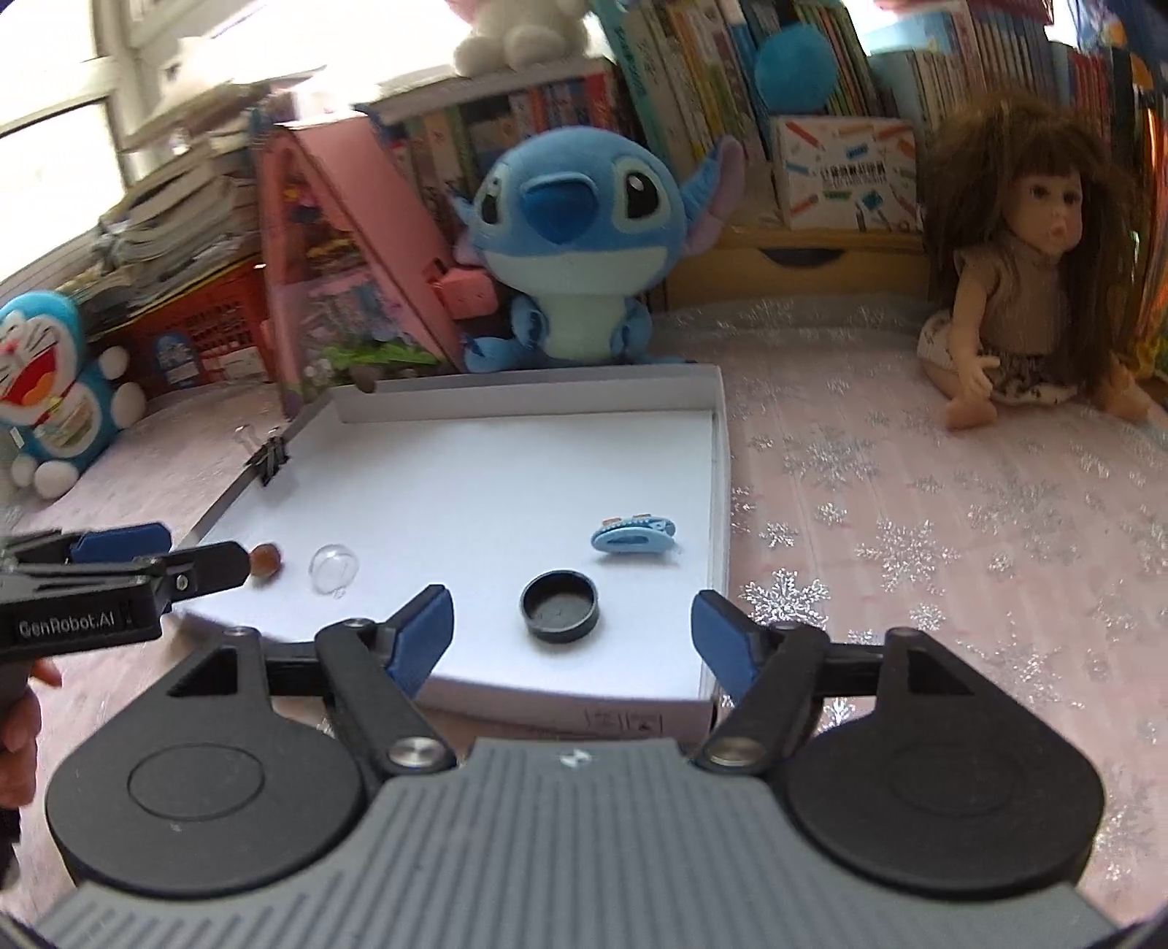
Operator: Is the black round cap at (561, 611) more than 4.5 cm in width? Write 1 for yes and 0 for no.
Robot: 0
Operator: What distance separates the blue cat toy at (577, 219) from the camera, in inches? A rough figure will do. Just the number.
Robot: 12
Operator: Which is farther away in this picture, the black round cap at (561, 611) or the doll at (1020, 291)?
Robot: doll
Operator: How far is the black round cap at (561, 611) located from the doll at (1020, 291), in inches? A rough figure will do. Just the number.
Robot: 15
